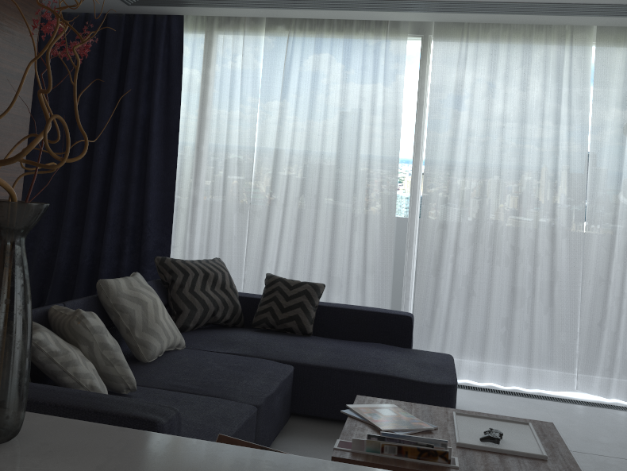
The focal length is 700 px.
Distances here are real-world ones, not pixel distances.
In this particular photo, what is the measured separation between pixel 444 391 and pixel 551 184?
1956mm

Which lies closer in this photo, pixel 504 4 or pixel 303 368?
pixel 303 368

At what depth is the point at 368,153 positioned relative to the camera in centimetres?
519

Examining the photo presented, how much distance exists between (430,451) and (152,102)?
3854 mm

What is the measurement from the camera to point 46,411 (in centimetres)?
206

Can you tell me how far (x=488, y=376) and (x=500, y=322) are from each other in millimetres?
385

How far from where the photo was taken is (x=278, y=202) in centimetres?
537

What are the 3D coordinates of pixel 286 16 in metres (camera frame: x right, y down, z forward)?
(-0.20, -1.65, 5.15)

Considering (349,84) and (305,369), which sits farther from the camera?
(349,84)

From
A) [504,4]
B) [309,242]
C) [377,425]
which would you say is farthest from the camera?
[309,242]

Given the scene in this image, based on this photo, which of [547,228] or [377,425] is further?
[547,228]

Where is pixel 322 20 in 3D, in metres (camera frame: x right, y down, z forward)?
(0.07, -1.64, 5.24)

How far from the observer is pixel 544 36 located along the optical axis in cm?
496

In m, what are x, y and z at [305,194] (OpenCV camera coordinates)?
(-0.06, -0.31, 5.30)

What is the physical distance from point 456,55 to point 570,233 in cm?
149

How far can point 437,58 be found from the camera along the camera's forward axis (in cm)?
508

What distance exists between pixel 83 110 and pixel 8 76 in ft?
4.70

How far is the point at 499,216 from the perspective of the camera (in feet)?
16.5

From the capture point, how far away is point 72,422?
1117 millimetres

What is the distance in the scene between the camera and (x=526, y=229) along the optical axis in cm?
505

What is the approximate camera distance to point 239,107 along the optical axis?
5367mm

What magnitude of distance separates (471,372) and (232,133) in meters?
2.48

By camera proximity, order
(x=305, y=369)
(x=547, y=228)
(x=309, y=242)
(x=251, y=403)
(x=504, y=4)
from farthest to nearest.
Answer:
(x=309, y=242)
(x=547, y=228)
(x=504, y=4)
(x=305, y=369)
(x=251, y=403)
